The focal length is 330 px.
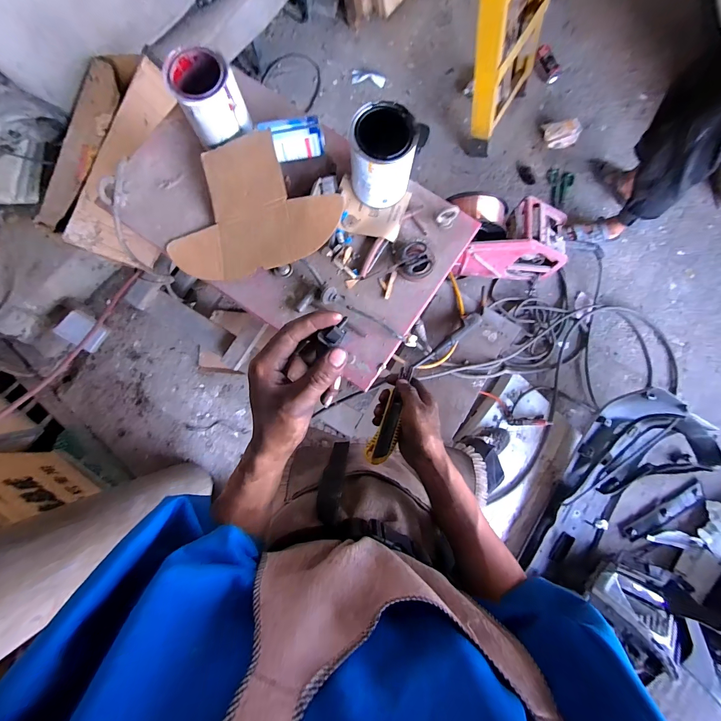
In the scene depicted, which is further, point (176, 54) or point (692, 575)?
point (692, 575)

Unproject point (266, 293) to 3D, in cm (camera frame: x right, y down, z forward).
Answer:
(-18.1, -13.0, 63.5)

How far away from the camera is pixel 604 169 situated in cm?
161.2

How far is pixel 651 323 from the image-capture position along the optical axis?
1502 mm

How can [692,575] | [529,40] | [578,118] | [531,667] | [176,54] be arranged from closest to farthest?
[531,667] < [176,54] < [692,575] < [529,40] < [578,118]

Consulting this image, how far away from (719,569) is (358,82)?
2.648m

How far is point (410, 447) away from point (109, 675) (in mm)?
339

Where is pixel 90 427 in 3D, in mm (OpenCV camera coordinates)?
(-1244, 311, 1511)

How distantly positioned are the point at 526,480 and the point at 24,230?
2447 millimetres

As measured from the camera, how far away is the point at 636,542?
130.0cm

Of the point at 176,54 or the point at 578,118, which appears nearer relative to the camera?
the point at 176,54

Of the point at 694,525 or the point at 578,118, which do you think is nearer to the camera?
the point at 694,525

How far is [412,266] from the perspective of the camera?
2.019 ft

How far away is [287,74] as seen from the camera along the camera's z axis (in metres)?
1.675

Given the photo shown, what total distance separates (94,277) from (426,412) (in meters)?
1.752

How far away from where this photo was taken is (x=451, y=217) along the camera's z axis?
0.636 m

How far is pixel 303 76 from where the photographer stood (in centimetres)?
168.1

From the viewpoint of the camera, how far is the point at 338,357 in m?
0.277

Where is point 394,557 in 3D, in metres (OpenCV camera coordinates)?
(0.032, 0.188, 0.313)

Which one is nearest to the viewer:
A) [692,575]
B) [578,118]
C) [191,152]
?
[191,152]

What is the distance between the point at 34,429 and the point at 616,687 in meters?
2.038

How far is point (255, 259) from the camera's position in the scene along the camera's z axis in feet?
2.047

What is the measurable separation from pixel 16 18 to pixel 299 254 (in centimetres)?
129.2
